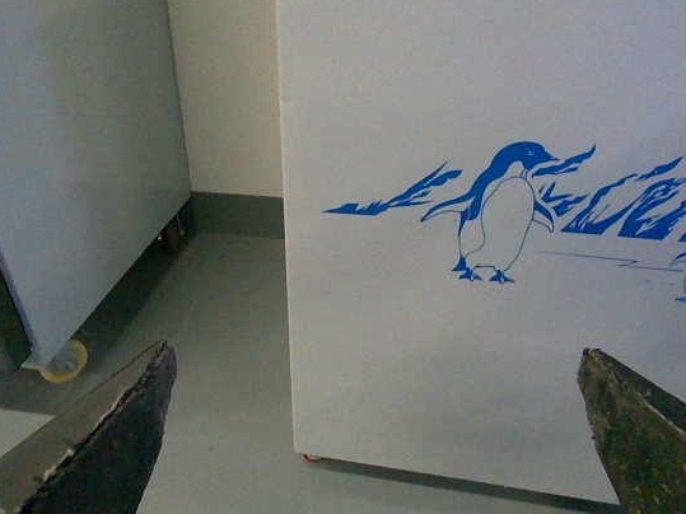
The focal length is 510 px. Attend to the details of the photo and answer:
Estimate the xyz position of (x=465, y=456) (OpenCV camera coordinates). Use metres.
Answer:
(0.131, 0.213, 0.546)

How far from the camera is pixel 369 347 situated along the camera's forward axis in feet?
1.568

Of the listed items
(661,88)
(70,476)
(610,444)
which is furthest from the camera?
(661,88)

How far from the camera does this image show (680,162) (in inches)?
13.62

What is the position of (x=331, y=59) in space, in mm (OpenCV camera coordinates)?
(-8, -136, 348)

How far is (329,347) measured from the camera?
1.601 ft

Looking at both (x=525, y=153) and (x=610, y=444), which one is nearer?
(x=610, y=444)

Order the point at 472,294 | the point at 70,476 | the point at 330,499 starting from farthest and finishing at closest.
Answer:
1. the point at 330,499
2. the point at 472,294
3. the point at 70,476

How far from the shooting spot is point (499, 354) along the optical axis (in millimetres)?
453

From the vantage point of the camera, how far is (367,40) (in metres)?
0.339

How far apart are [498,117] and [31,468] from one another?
1.133 feet

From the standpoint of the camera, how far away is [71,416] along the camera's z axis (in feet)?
0.249

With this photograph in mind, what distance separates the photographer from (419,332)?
457 mm

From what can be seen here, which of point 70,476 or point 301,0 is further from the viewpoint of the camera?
point 301,0

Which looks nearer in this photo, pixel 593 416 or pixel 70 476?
pixel 70 476

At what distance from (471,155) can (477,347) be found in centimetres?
17.9

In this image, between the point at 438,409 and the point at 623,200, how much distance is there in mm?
262

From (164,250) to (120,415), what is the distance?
0.985 meters

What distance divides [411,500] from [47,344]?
0.505 m

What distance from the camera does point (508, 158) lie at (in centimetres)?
36.3

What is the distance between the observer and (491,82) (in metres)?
0.340

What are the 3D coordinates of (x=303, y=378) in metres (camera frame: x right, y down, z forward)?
(-0.041, 0.125, 0.521)

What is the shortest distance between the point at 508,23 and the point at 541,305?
22.0cm
